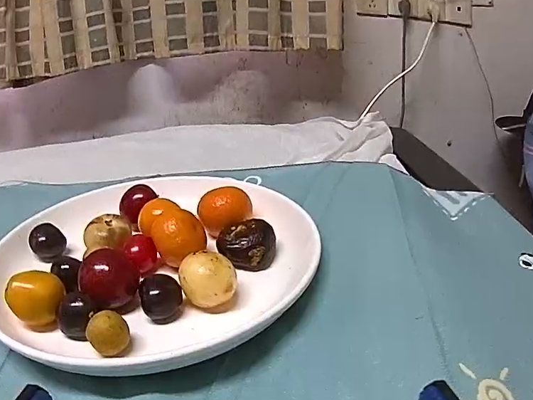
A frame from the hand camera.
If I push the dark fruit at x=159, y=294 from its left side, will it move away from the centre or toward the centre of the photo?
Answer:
Toward the centre
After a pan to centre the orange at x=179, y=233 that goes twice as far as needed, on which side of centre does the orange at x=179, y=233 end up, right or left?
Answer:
Right
